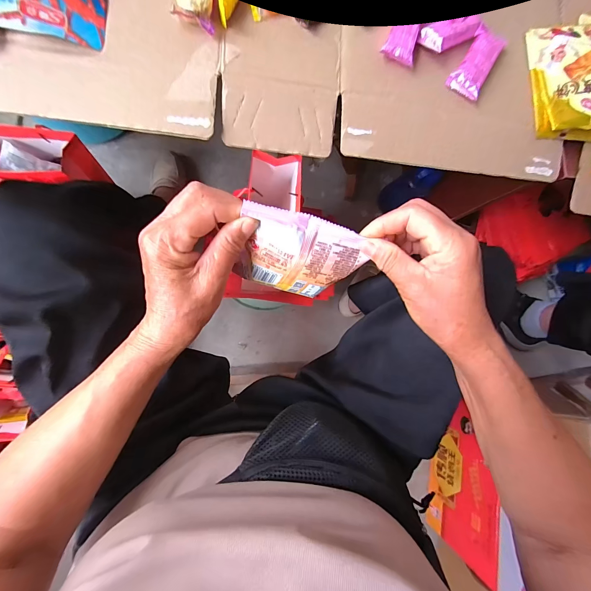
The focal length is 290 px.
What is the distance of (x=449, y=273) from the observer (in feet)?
0.689

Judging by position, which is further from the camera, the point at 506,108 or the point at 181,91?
the point at 506,108

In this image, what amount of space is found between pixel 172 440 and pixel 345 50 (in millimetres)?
502

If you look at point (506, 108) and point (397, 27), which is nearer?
point (397, 27)

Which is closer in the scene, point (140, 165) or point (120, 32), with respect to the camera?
point (120, 32)

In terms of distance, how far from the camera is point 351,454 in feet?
0.973

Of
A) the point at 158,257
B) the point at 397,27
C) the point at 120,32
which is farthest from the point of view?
the point at 397,27

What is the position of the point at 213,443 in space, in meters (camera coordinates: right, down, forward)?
(-0.091, 0.164, 0.321)

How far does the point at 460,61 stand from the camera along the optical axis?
369 mm

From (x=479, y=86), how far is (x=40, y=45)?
0.498 m

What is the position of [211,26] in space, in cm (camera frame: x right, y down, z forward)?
(-9.1, -29.4, 31.5)

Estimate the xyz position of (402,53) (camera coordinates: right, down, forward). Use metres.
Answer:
(0.129, -0.292, 0.349)

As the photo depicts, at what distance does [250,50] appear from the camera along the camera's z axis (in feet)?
1.092

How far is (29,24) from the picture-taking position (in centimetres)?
27.9

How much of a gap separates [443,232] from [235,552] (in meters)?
0.247

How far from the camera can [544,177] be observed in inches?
15.89

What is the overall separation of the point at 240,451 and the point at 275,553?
147mm

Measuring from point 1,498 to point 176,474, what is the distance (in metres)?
0.127

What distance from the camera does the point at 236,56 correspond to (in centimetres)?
32.8

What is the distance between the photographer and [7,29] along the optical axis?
28.9 cm

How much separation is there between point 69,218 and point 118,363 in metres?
0.181

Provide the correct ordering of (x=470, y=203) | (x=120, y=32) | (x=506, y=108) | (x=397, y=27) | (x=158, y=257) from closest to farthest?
1. (x=158, y=257)
2. (x=120, y=32)
3. (x=397, y=27)
4. (x=506, y=108)
5. (x=470, y=203)

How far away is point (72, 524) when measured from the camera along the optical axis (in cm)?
24.7
